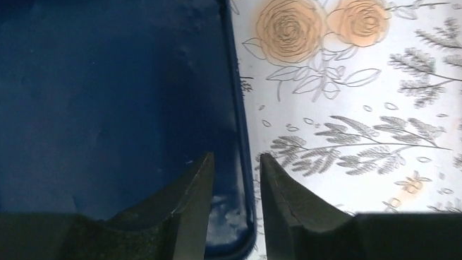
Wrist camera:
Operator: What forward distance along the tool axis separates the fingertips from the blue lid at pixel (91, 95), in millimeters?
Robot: 52 mm
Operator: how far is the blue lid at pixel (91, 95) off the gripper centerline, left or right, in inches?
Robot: left: 3.6 in
